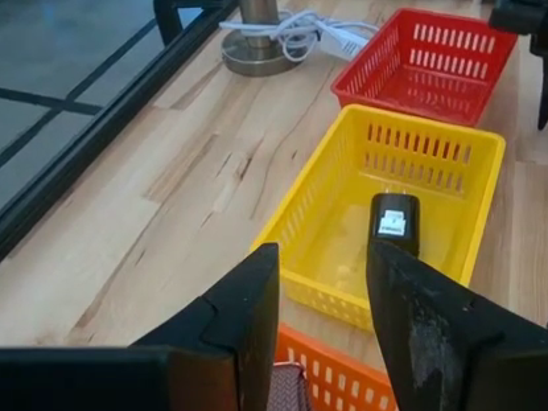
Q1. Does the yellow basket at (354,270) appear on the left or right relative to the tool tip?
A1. right

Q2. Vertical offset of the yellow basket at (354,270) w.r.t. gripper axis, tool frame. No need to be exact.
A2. down 10 centimetres

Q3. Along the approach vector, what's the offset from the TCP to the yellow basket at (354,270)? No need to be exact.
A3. 15 centimetres

